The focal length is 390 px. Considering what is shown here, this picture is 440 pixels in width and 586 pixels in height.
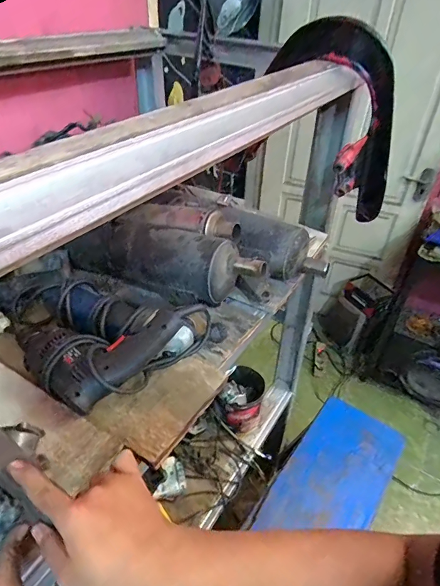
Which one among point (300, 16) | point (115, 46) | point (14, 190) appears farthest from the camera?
point (300, 16)

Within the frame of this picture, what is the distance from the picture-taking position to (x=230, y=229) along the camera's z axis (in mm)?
726

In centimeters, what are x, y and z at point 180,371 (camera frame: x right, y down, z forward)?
(-6.3, 12.4, 61.4)

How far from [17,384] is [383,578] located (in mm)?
518

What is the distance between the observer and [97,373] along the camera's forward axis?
51.6 centimetres

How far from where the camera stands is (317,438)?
1.13 meters

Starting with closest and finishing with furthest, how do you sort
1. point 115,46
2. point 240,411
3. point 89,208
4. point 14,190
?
point 14,190, point 89,208, point 115,46, point 240,411

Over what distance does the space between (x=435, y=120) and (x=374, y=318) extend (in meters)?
0.92

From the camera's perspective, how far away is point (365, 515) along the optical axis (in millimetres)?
1019

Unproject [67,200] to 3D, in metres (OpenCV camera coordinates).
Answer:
(-0.095, -0.058, 0.241)

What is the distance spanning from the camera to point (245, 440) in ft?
3.71

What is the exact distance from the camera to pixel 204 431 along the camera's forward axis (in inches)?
43.31

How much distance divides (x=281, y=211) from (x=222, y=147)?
5.853 feet

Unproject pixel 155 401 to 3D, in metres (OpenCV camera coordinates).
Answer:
(-0.094, 0.157, 0.561)

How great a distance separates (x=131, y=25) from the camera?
957mm

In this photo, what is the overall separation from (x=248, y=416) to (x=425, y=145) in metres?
1.44

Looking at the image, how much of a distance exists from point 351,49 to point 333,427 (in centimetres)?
96.9

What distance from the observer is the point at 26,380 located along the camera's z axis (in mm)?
581

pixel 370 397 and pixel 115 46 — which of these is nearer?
pixel 115 46

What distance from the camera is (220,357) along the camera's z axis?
641 mm

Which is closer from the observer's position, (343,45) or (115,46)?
(343,45)

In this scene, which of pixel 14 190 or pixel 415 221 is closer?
pixel 14 190

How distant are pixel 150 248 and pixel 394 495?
1402 millimetres
